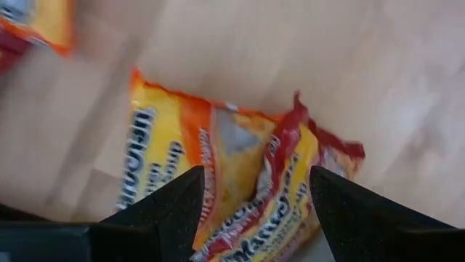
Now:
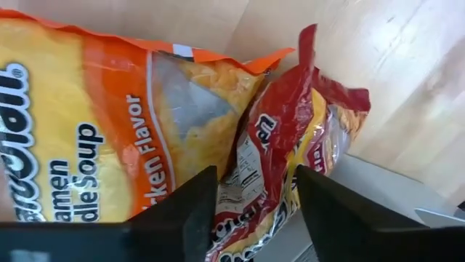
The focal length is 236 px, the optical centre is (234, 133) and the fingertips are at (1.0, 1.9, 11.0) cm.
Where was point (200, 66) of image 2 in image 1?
[242, 116]
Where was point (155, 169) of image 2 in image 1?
[209, 176]
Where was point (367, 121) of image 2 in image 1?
[365, 167]
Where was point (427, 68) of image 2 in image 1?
[409, 132]
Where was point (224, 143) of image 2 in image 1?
[254, 168]
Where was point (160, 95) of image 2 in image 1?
[217, 130]
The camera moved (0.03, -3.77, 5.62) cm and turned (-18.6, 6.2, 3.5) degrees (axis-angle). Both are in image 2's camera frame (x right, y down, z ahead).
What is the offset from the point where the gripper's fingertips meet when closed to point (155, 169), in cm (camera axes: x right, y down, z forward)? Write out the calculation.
Match in image 1: (209, 176)
Lens distortion: small
With the camera's turn undone = (209, 176) rotated by (18.6, -6.2, -3.5) degrees = (183, 101)
Disparity in y = 101 - 169 = -68 px
Pixels from centre = 101 - 133 = -32 px
Depth = (focal length × move down - pixels from centre × move ahead) / disparity = (236 × (-3.77) - (-32) × 5.62) / (-68) = (-889.72 - (-179.84)) / (-68) = -709.88 / (-68) = 10.4 cm
Right of the camera = (x - centre x) × depth / focal length = (155 - 234) × 10.4 / 236 = -3.5 cm
Down from the camera = (y - centre y) × depth / focal length = (169 - 133) × 10.4 / 236 = 1.6 cm
From the fingertips = (right, down, depth) - fingertips = (-3.5, 1.6, 10.4) - (1.0, 1.9, 11.0) = (-4.5, -0.3, -0.6) cm
If I closed now, would that point be between the fingertips? maybe
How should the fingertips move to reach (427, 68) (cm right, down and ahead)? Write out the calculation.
Match in image 1: (409, 132)
Lens distortion: small
With the camera's turn undone = (409, 132) rotated by (18.6, -6.2, -3.5) degrees = (379, 45)
Disparity in x = 379 - 427 = -48 px
Pixels from centre = 379 - 234 = 145 px
Depth = (focal length × move right - pixels from centre × move ahead) / disparity = (236 × 0.03 - 145 × 5.62) / (-48) = (7.08 - 814.9) / (-48) = -807.82 / (-48) = 16.8 cm
Right of the camera ≈ 13.9 cm
Down from the camera ≈ -4.7 cm
From the fingertips = (right, down, depth) - fingertips = (13.9, -4.7, 16.8) - (1.0, 1.9, 11.0) = (12.9, -6.6, 5.8) cm
If I closed now, would that point be between the fingertips? no
